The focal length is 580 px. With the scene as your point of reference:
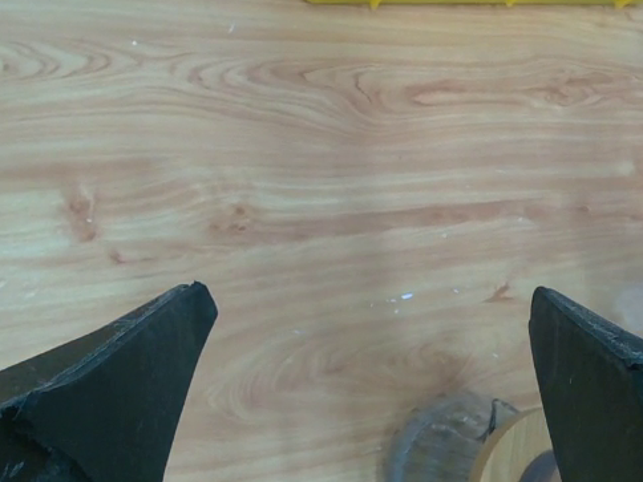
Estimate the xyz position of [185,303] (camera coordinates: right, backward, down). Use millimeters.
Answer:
(-32, -138, 15)

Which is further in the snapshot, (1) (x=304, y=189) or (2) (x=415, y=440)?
(1) (x=304, y=189)

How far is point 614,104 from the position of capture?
48.4cm

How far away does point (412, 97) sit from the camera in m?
0.426

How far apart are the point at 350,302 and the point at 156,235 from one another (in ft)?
0.421

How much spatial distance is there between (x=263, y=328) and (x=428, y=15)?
0.276m

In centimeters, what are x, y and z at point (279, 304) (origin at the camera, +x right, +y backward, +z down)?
(-2.6, -36.6, 4.0)

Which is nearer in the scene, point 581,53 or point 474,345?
point 474,345

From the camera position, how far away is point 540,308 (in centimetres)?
13.7

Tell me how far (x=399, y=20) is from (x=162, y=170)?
215 mm

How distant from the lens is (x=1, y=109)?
1.133ft

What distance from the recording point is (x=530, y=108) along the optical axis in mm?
456

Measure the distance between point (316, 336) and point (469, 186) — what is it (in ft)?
0.533

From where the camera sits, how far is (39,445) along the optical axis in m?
0.079

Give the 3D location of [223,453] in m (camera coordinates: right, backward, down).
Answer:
(-0.056, -0.339, 0.123)

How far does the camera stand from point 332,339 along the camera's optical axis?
0.371 meters

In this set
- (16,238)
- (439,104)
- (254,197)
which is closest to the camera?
(16,238)

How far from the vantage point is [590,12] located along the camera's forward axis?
49.9 cm

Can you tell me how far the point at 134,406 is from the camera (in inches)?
4.32

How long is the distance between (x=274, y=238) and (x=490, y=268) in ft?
0.529

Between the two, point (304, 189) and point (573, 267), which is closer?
point (304, 189)

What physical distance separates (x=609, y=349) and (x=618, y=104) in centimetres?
46.4

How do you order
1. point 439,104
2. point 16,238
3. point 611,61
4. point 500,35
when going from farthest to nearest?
point 611,61, point 500,35, point 439,104, point 16,238
